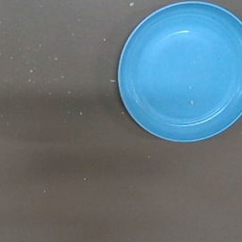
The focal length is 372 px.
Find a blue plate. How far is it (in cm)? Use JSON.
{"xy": [189, 72], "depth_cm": 53.8}
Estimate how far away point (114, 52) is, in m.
0.54
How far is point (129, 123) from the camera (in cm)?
56.4
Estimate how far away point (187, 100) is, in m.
0.55
